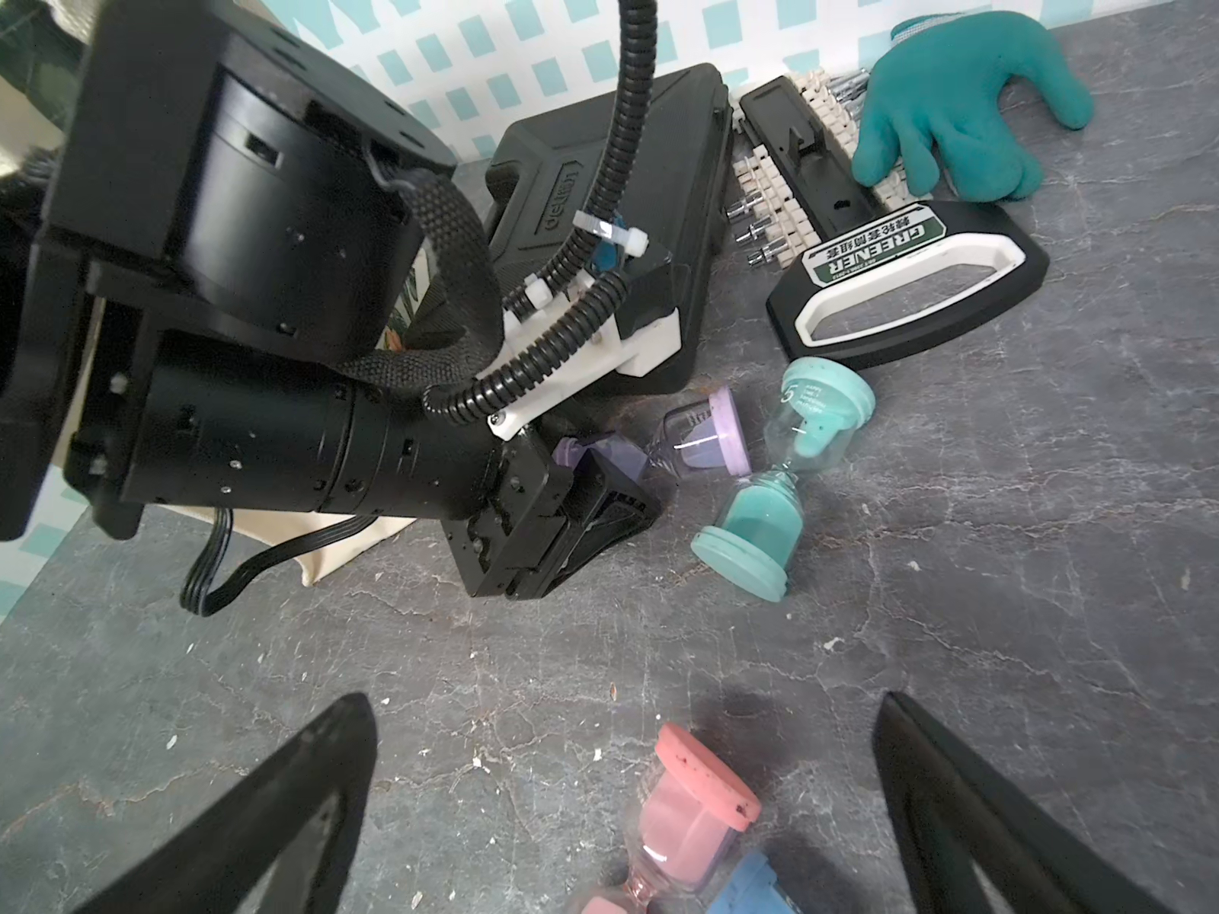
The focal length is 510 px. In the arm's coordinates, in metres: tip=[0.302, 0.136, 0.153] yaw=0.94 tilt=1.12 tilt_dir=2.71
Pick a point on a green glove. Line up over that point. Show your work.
Green glove: at (940, 78)
Spot straight below the gripper: (757, 786)
Error right in the picture ≈ 0.166 m
Error up in the picture ≈ 0.346 m
Picture right, in the arm's axes = (cos(yaw), sin(yaw)) = (cos(0.94), sin(0.94)) = (0.590, 0.808)
Picture up, in the arm's axes = (-sin(yaw), cos(yaw)) = (-0.808, 0.590)
Move = error right × picture right + error up × picture up = 0.166 × (0.590, 0.808) + 0.346 × (-0.808, 0.590) = (-0.182, 0.338) m
Target = tip + move = (0.302, 0.136) + (-0.182, 0.338) = (0.120, 0.474) m
Distance to move = √((-0.182)² + 0.338²) = 0.384 m
Lined up before the move (within 0.02 m)? 0.384 ≥ 0.02, so no
